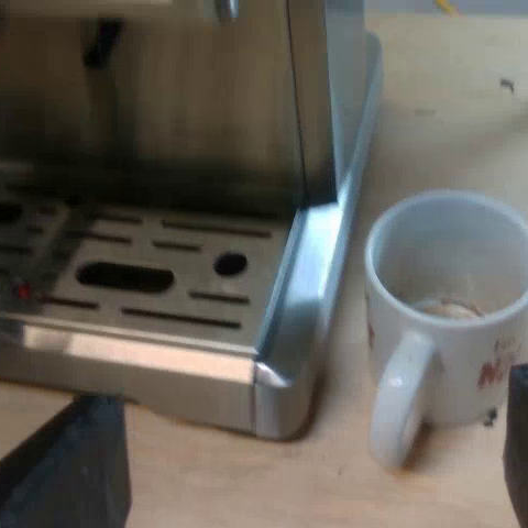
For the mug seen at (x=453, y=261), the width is 0.07 m.
